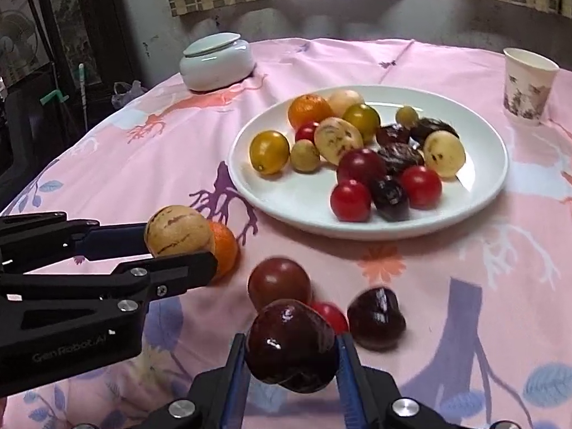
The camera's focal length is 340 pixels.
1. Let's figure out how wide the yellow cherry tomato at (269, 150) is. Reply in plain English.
The yellow cherry tomato at (269, 150) is roughly 1.4 inches across.
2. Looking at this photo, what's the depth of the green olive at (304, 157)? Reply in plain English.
The camera is separated from the green olive at (304, 157) by 11.7 inches.
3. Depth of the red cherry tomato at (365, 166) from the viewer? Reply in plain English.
The red cherry tomato at (365, 166) is at a depth of 9.9 inches.
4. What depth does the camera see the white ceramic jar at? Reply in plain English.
The camera is separated from the white ceramic jar by 19.9 inches.
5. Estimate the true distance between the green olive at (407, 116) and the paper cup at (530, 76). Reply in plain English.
Between the green olive at (407, 116) and the paper cup at (530, 76), the distance is 6.4 inches.
